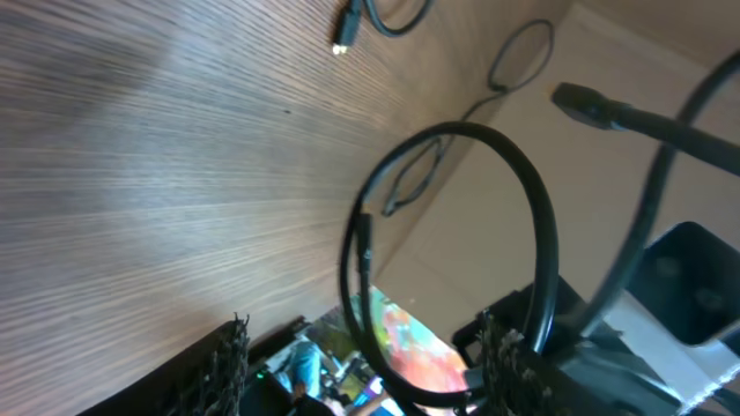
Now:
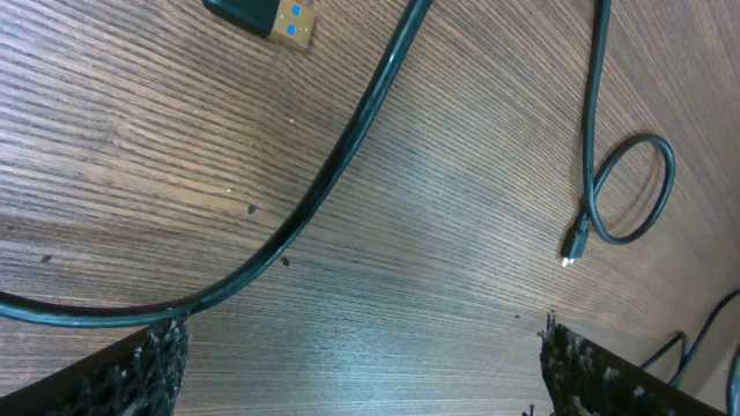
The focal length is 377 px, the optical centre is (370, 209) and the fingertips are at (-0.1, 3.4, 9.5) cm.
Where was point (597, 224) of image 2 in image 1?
[370, 10]
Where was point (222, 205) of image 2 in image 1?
out of view
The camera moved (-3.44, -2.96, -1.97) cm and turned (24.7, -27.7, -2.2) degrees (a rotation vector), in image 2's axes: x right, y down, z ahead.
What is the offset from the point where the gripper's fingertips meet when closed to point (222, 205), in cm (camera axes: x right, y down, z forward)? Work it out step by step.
In image 1: out of view, so can't triangulate
Depth by eye ≈ 13.3 cm
Right of the camera = (x - centre x) · depth / focal length = (222 - 370) · 13.3 / 377 = -5.2 cm
Down from the camera = (y - centre y) · depth / focal length = (205 - 209) · 13.3 / 377 = -0.1 cm
From the fingertips = (right, down, depth) - fingertips = (-5.2, -0.1, 13.3) - (-0.1, 3.4, 9.5) = (-5.1, -3.5, 3.8) cm
Between the fingers? no
